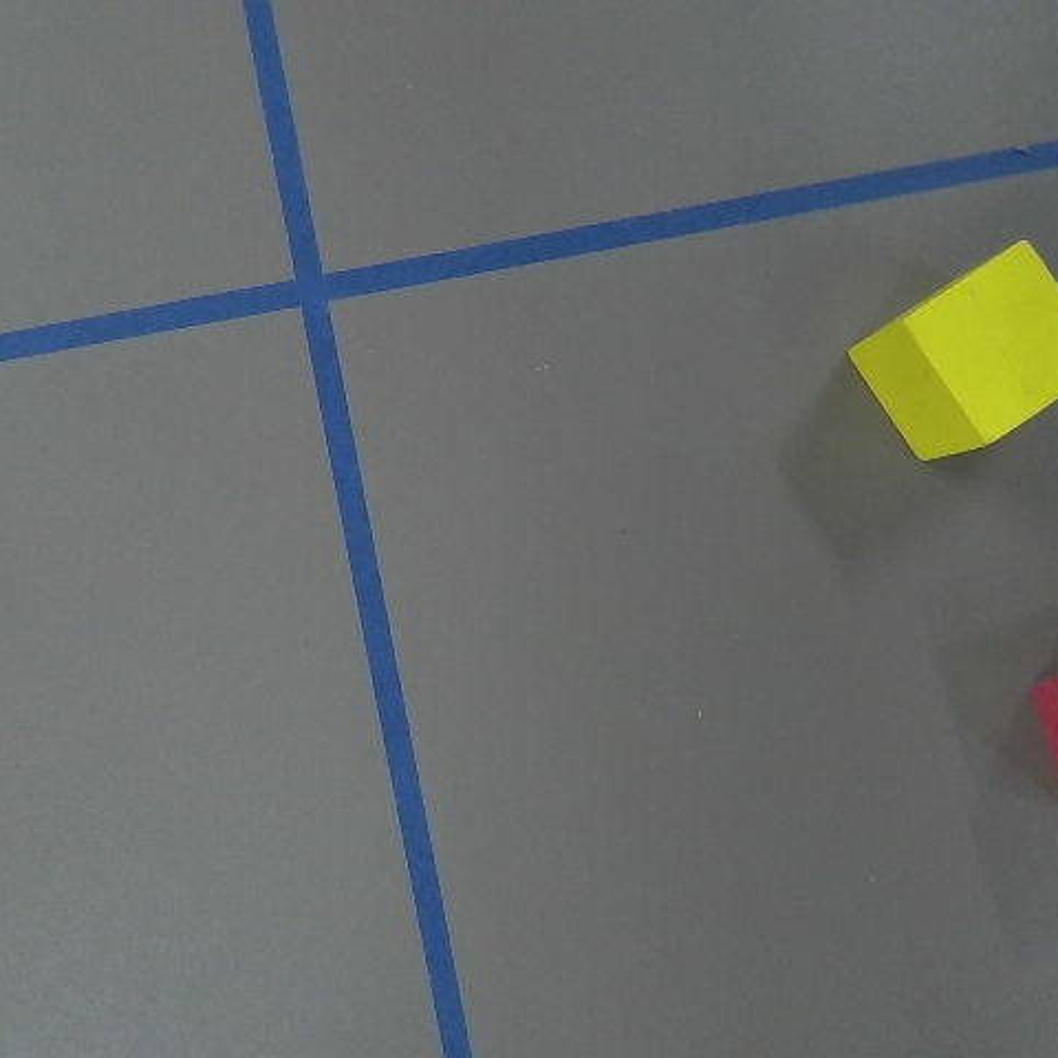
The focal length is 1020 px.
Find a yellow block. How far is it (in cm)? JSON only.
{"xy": [999, 342], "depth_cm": 32.9}
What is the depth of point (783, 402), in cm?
37.8
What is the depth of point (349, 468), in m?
0.375
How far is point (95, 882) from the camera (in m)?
0.371
